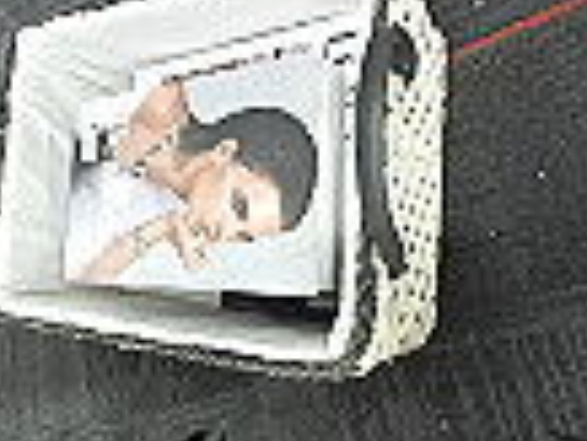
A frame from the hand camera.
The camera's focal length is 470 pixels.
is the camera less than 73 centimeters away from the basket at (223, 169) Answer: Yes
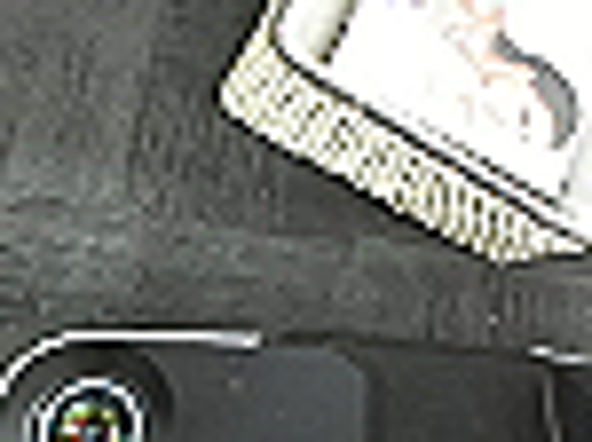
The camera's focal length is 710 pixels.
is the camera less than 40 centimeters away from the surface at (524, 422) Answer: No
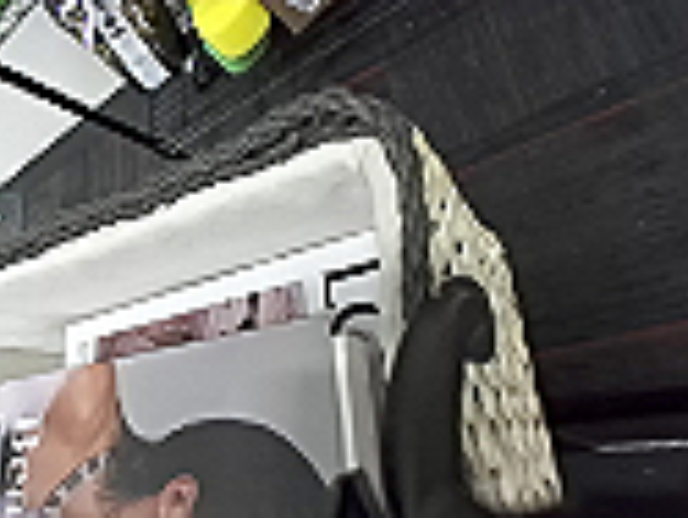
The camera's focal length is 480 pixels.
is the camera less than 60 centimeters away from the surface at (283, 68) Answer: No
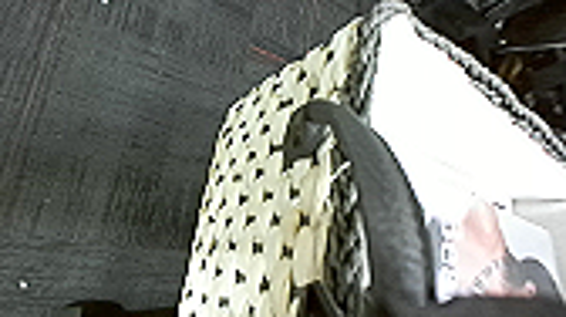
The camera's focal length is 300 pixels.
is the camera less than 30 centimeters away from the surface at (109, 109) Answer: No
